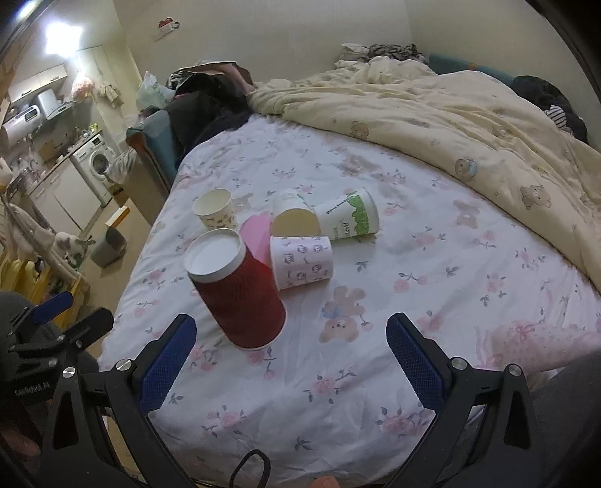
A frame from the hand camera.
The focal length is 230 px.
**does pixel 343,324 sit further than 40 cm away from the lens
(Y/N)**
N

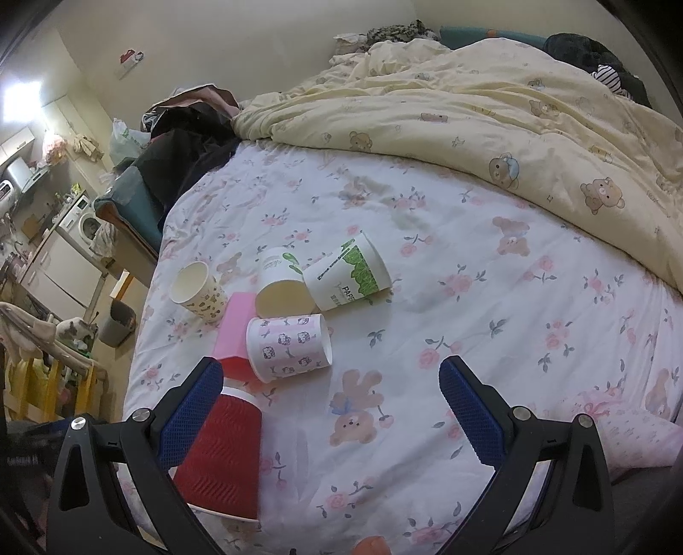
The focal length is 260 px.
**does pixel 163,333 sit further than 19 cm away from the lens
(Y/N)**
Y

